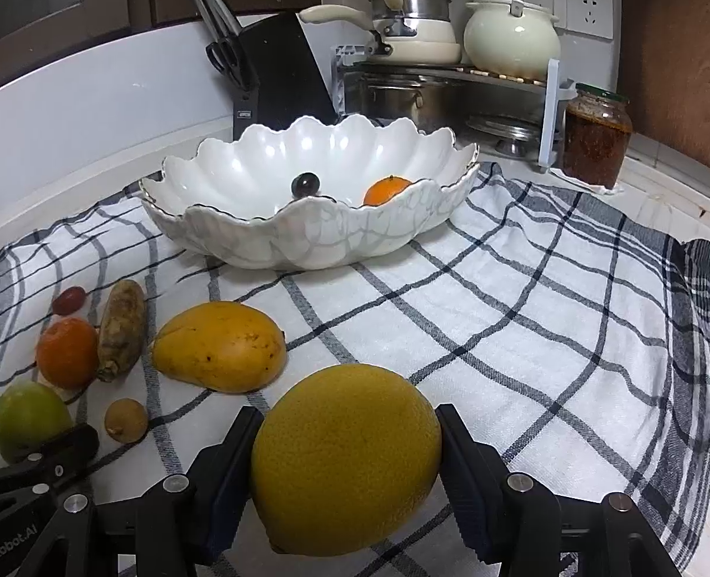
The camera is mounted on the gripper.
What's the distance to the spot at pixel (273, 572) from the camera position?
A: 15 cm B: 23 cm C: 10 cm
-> C
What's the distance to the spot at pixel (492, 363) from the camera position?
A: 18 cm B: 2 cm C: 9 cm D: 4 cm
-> A
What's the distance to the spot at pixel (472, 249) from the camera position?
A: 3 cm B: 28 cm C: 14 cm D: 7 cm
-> B
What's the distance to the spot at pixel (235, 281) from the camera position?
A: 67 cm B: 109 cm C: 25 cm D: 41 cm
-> C
